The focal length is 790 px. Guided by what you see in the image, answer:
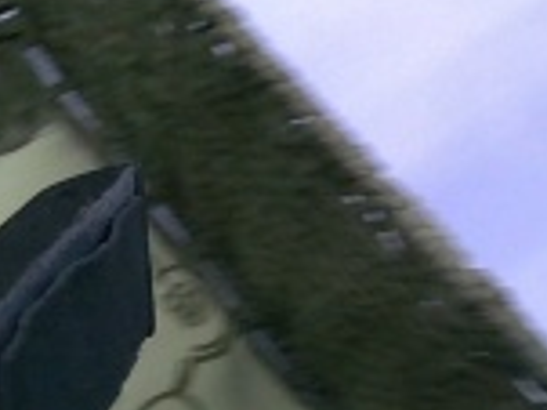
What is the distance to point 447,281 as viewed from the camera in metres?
0.14

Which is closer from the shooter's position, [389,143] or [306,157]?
[306,157]

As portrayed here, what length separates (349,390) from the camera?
20.6 cm

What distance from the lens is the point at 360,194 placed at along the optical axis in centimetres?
14.7

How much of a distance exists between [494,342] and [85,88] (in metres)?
0.18

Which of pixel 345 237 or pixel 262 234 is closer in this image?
pixel 345 237

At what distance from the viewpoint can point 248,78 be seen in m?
0.16

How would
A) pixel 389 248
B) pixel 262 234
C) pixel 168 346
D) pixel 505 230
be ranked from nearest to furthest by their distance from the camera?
pixel 389 248, pixel 262 234, pixel 168 346, pixel 505 230

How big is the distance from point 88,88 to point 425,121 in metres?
0.12

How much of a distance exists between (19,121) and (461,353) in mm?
188

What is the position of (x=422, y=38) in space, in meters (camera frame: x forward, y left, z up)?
(0.316, -0.061, 0.069)

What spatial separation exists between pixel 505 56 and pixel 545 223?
77 mm

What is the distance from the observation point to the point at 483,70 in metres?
0.31

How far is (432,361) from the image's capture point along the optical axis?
157 mm

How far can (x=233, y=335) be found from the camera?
0.23 metres

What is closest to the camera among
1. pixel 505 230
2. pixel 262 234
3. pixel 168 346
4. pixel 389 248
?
pixel 389 248

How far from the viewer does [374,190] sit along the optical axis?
142mm

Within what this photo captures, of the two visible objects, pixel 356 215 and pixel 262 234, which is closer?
pixel 356 215

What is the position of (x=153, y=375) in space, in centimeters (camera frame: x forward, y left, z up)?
(22.1, 3.1, -4.6)

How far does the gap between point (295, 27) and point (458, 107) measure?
0.239ft

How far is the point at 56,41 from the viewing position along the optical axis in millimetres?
264

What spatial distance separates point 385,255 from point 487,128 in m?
0.16

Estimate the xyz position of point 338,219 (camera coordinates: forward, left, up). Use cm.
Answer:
(15.9, -1.4, -0.3)
